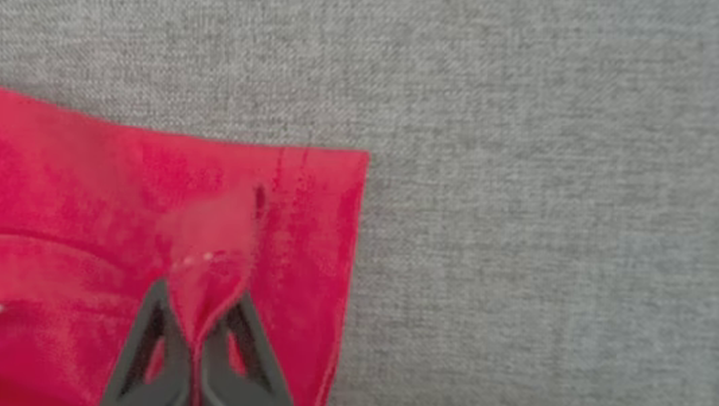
Query: Which one is more in the foreground, point (257, 399) or point (644, 151)?
Result: Point (257, 399) is closer to the camera.
Query: Depth to point (93, 256), please. Give it in centimetres.
Result: Its depth is about 12.5 cm.
Query: Distance from point (489, 401) to point (644, 151) (centimetres)?
Result: ~5.6 cm
Query: How far off is point (74, 339) from whoever took this picture (centimetres)?
Result: I'd say 12.2 cm.
Query: am i right that point (489, 401) is further from camera than point (8, 319)
Result: Yep.
Query: depth of point (24, 372)
Give it in centimetres.
Result: It's roughly 12.3 cm from the lens.
Query: Length of the straight line joining point (93, 256) and point (24, 372) (centimetres)?
Result: Roughly 2.8 cm.
